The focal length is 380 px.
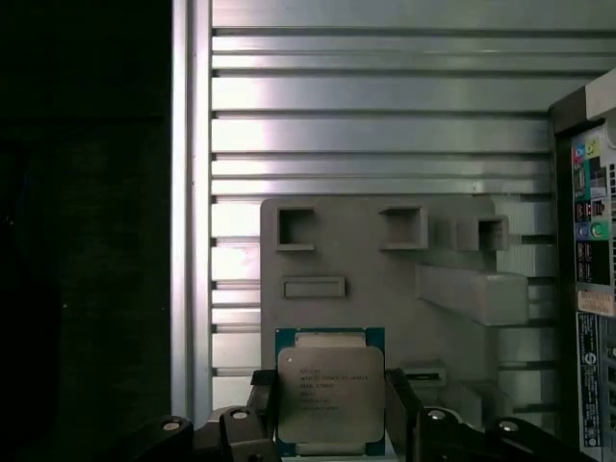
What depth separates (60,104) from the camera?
117.4 centimetres

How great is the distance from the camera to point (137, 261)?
3.859ft

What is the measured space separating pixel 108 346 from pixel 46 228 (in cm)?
41.4

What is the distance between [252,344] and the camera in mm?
352

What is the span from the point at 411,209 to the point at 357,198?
0.05 meters

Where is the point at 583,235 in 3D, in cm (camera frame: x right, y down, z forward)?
(24.5, 0.0, 33.4)

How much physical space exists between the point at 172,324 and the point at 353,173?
218 millimetres

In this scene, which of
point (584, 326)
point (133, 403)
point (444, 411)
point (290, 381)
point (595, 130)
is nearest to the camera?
point (444, 411)

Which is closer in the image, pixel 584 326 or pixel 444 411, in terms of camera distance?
pixel 444 411

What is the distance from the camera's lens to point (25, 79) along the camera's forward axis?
1.17m

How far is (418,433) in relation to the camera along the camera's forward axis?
0.346ft

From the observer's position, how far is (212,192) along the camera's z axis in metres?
0.36

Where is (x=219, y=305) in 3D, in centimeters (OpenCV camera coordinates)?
(-8.0, 6.5, 35.3)

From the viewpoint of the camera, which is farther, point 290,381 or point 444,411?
point 290,381

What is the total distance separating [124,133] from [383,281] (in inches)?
43.58

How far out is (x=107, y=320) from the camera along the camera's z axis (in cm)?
116.9

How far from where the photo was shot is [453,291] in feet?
0.88

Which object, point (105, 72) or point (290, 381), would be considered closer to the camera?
point (290, 381)

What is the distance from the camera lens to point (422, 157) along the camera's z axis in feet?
1.19

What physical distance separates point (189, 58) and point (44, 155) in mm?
1079

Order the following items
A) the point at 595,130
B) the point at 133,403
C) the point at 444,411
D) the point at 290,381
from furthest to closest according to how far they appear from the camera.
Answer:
the point at 133,403
the point at 595,130
the point at 290,381
the point at 444,411

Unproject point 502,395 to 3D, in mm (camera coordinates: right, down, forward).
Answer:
(166, 135, 318)

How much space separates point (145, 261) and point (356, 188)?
0.99m
